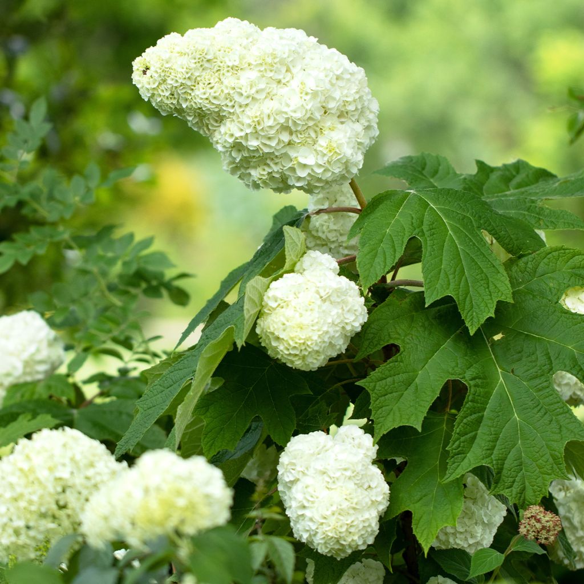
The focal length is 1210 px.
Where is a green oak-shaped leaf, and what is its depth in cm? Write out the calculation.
Location: (443, 244)
Edges: (358, 218), (540, 246)
Size in pixels = √((540 − 358)² + (246 − 218)²) = 184 px
Actual size ≈ 15.5 cm
Depth = focal length × actual size ÷ size in pixels = 1210 × 15.5 ÷ 184 = 101.9 cm
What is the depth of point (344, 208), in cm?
109.8
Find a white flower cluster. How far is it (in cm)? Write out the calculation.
Location: (265, 102)
Edges: (142, 53), (370, 144)
Size in pixels = √((370 − 142)² + (144 − 53)²) = 245 px
Actual size ≈ 20.7 cm
Depth = focal length × actual size ÷ size in pixels = 1210 × 20.7 ÷ 245 = 102.2 cm
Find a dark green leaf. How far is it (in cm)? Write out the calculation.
Location: (250, 398)
Edges: (203, 435), (290, 368)
Size in pixels = √((290 − 203)² + (435 − 368)²) = 110 px
Actual size ≈ 9.3 cm
Depth = focal length × actual size ÷ size in pixels = 1210 × 9.3 ÷ 110 = 102.3 cm
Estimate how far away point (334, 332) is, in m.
0.975
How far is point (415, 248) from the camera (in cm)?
111.4
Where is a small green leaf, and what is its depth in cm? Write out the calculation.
Location: (423, 478)
Edges: (427, 416), (427, 551)
Size in pixels = 551 − 416 = 135 px
Actual size ≈ 11.1 cm
Depth = focal length × actual size ÷ size in pixels = 1210 × 11.1 ÷ 135 = 99.5 cm
